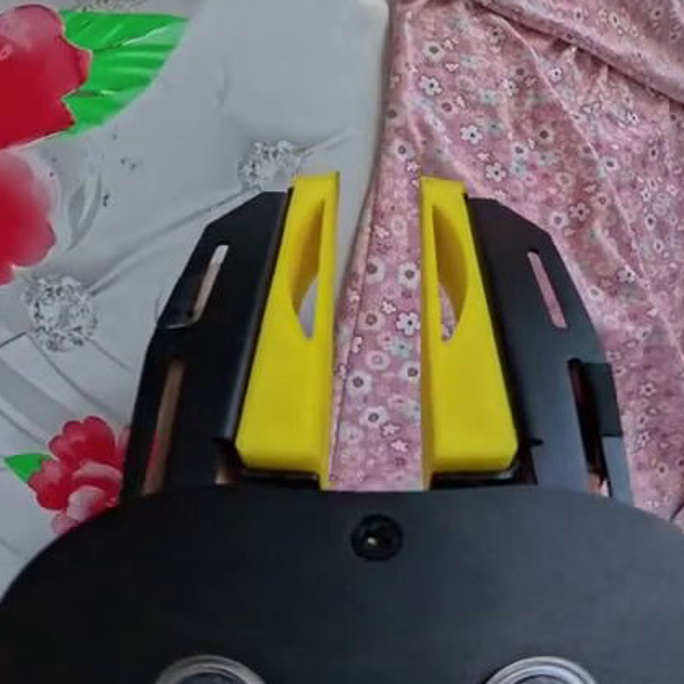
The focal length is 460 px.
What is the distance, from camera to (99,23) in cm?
21.2

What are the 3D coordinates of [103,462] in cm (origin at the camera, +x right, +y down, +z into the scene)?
(-13.5, 7.7, 25.3)

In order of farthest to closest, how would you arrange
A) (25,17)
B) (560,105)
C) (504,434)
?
(560,105), (25,17), (504,434)

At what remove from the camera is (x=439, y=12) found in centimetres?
27.1

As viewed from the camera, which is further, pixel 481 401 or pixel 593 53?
pixel 593 53

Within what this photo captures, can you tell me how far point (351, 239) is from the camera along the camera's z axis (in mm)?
276

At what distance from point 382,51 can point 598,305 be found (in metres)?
0.245

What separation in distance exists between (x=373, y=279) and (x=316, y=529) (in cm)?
23.0

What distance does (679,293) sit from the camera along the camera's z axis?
1.199 feet

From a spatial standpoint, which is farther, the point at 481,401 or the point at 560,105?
the point at 560,105

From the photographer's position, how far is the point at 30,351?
0.234 meters

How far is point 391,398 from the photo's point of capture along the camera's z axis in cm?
29.4

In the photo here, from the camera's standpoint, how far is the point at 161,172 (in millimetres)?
240

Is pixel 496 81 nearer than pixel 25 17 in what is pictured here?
No

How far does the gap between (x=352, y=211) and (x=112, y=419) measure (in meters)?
0.188

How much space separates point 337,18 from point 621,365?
0.342m

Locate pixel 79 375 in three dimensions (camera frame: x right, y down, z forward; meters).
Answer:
(-0.146, 0.027, 0.244)

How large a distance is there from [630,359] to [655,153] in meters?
0.195

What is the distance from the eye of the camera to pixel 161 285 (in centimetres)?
24.9

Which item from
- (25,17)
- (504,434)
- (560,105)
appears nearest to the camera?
(504,434)

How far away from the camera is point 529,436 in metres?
0.071

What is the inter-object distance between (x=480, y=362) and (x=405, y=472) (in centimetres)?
23.5

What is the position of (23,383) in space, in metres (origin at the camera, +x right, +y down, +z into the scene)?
(-0.179, 0.036, 0.236)
